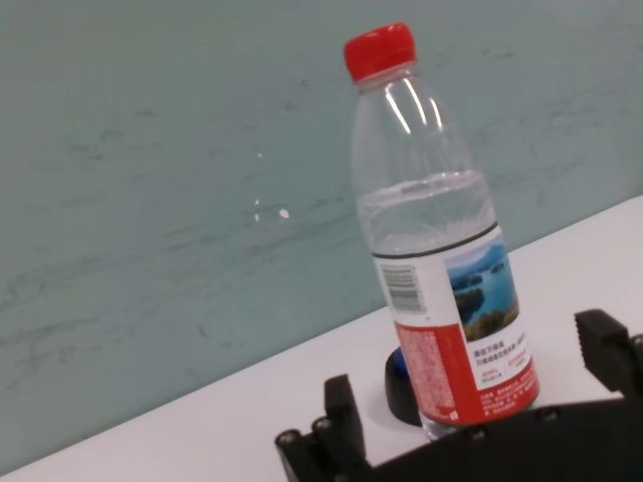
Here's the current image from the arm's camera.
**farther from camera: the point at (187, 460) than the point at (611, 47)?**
no

